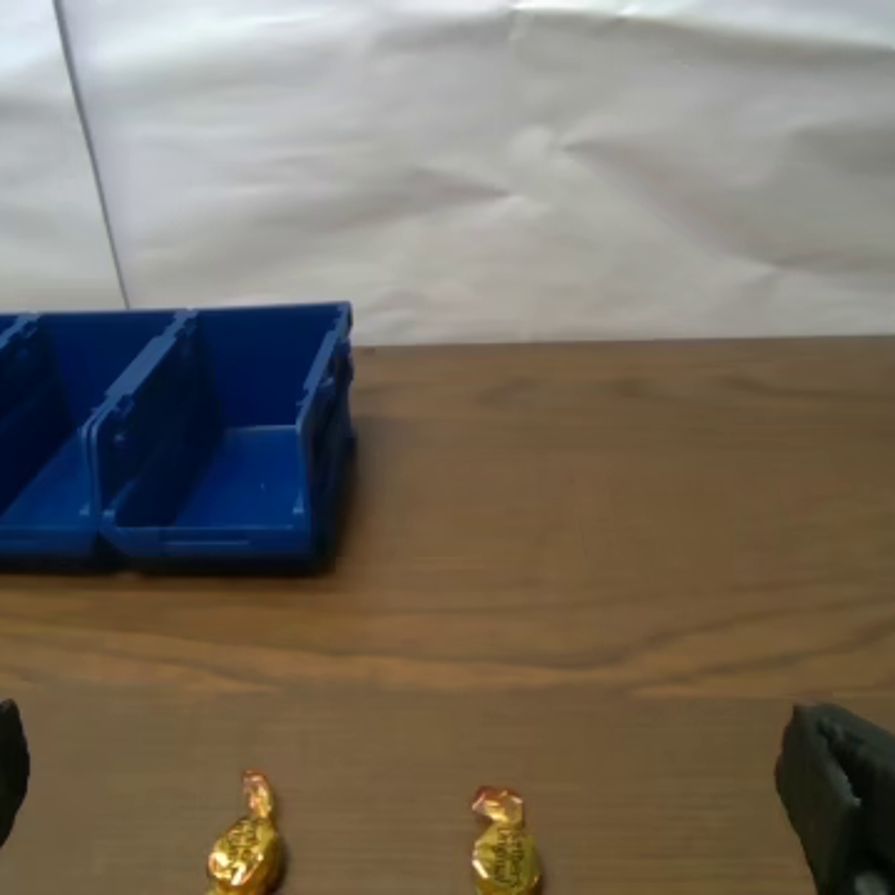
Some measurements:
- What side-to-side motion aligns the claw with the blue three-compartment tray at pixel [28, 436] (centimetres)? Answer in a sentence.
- Laterally, the blue three-compartment tray at pixel [28, 436] lies away from the gripper tips by 22.9 cm to the left.
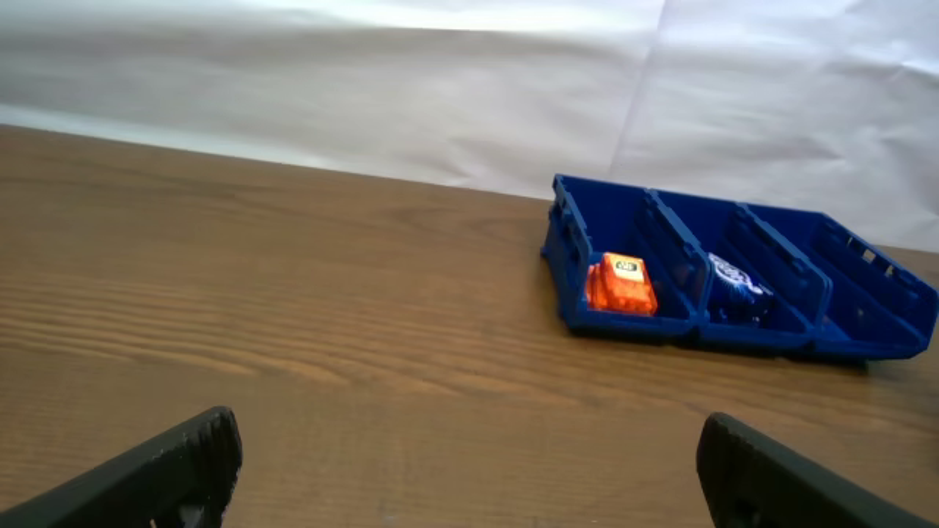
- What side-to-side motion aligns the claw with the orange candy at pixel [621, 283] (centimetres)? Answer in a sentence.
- Laterally, the orange candy at pixel [621, 283] lies away from the gripper tips by 11.5 cm to the right.
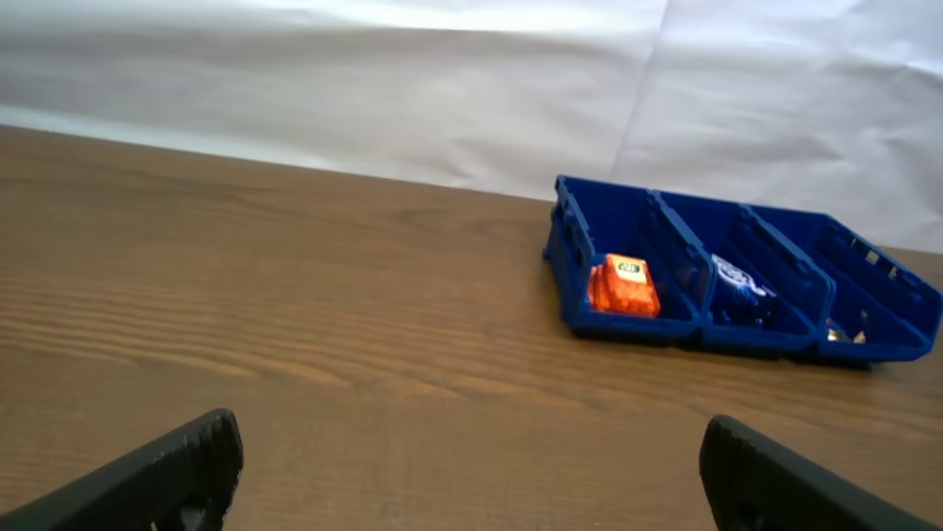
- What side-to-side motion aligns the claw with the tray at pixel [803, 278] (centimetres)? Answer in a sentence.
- Laterally, the tray at pixel [803, 278] lies away from the gripper tips by 26.4 cm to the right.
